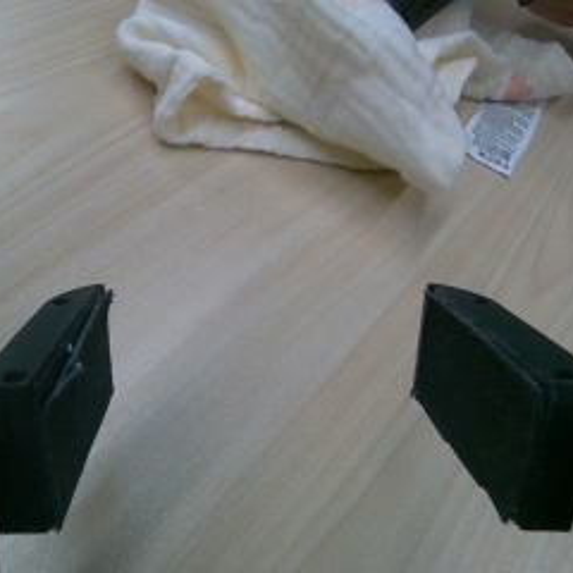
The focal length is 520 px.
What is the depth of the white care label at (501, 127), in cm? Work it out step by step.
Actual size ≈ 2.7 cm
Endpoints: (477, 115), (528, 140)
Size in the image = sqrt((528 - 477)^2 + (140 - 115)^2) = 57 px
Distance from the camera = focal length * actual size / size in the image = 520 * 2.7 / 57 = 24.6 cm
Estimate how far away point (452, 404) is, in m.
0.090
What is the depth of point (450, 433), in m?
0.092
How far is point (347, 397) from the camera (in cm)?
15.8
